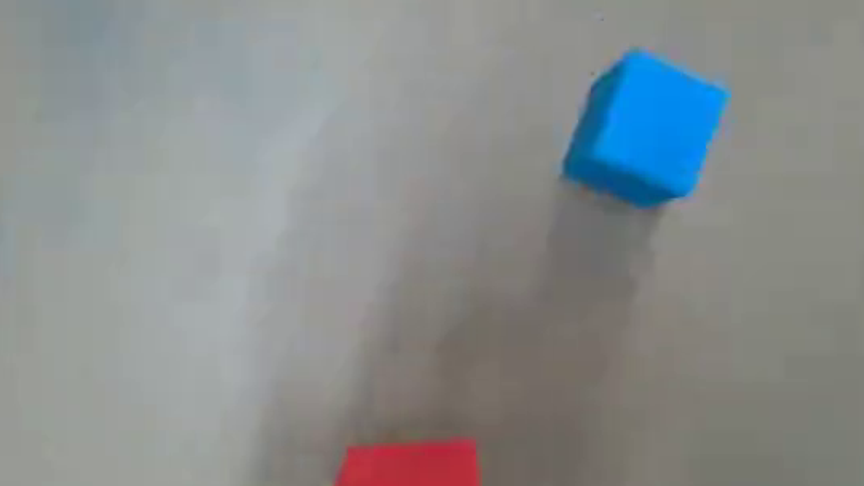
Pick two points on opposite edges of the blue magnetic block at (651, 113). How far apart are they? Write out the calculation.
Actual size ≈ 4.6 cm
Edge pixels: (620, 199), (670, 64)
Size in the image = sqrt((670 - 620)^2 + (199 - 64)^2) = 144 px
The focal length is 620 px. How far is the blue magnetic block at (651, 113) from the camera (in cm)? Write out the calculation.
Depth = focal length * actual size / size in the image = 620 * 4.6 / 144 = 19.8 cm
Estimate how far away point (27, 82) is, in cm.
19.9
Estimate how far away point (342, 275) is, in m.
0.217
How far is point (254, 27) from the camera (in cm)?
20.6
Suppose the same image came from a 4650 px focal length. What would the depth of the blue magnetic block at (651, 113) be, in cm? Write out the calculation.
Depth = focal length * actual size / size in the image = 4650 * 4.6 / 144 = 148.5 cm
